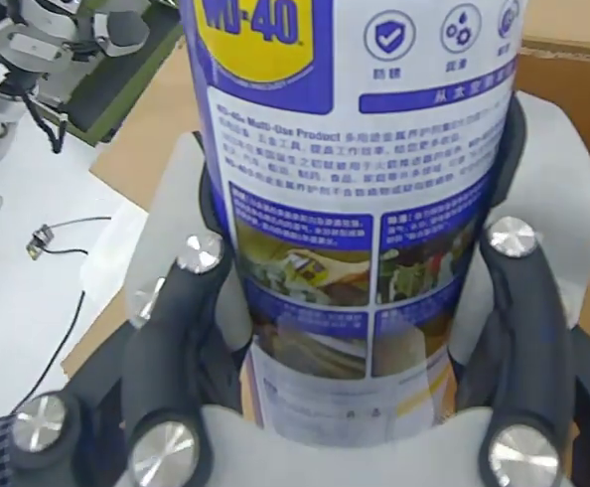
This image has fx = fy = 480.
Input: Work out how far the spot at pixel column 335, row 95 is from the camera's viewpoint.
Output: 6.8 centimeters
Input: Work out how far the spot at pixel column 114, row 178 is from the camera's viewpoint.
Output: 46.6 centimeters
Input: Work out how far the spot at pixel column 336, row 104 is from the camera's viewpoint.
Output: 6.9 centimeters
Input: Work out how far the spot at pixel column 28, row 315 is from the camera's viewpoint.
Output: 184.1 centimeters
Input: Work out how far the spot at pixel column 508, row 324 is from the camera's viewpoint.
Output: 7.4 centimeters
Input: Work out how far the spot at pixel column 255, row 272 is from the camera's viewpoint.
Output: 9.9 centimeters
